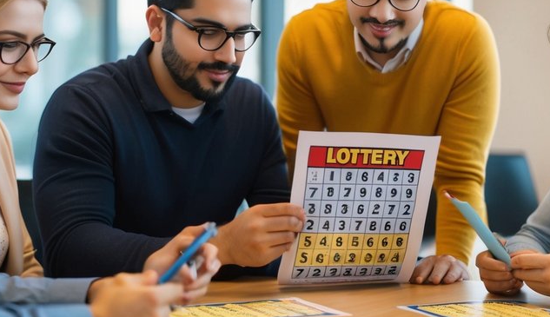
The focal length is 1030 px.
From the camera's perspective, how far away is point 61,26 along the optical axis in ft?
22.4

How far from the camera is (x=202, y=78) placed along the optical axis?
92.0 inches

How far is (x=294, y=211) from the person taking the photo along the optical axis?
206 centimetres

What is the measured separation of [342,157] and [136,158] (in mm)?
524

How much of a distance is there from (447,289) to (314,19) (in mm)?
931

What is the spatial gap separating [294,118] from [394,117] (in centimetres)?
27

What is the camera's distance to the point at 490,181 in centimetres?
366

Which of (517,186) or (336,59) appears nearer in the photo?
(336,59)

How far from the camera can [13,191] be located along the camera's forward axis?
2.47m

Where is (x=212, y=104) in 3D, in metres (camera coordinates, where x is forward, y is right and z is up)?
(2.42, -0.14, 0.13)

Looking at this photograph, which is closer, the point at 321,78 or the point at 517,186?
the point at 321,78

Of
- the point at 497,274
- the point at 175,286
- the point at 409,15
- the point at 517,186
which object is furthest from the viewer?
the point at 517,186

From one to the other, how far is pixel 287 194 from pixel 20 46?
2.32ft

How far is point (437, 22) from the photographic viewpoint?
8.89 ft

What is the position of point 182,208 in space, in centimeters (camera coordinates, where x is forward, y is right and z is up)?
(243, -21, -11)

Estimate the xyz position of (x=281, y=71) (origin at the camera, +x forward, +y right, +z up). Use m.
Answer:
(2.79, 0.02, 0.24)

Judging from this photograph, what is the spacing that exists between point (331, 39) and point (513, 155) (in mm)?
1378

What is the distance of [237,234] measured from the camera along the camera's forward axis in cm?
206

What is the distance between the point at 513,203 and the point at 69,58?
3.90 metres

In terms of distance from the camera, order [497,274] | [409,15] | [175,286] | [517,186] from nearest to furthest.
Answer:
[175,286] → [497,274] → [409,15] → [517,186]

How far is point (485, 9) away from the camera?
14.6 feet

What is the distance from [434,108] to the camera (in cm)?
268
